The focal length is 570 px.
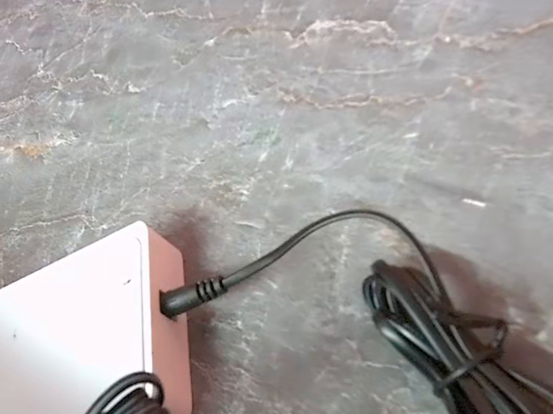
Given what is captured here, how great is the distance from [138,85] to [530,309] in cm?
19.8

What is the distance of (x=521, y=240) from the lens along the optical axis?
6.39 inches

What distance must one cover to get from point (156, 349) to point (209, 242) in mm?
49

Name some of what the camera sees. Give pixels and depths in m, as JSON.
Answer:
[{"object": "switch", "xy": [43, 359], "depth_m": 0.196}]

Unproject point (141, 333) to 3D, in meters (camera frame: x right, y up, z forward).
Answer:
(-0.044, -0.039, 0.180)

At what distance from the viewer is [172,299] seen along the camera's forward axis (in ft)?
0.619

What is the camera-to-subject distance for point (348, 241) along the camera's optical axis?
0.610 ft

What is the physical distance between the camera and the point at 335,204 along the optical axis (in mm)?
195

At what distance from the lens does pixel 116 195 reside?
0.251m

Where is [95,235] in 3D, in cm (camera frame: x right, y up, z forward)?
(-8.0, -1.3, 24.7)

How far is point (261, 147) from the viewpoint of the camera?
0.223m

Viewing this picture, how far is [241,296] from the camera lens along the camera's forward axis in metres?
0.196

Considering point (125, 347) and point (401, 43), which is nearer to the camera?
point (125, 347)

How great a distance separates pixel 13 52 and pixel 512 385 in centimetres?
33.7

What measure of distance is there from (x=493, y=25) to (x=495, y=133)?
0.125 feet

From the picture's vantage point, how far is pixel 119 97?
282mm

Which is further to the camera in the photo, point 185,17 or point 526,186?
point 185,17

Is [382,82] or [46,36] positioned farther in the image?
[46,36]
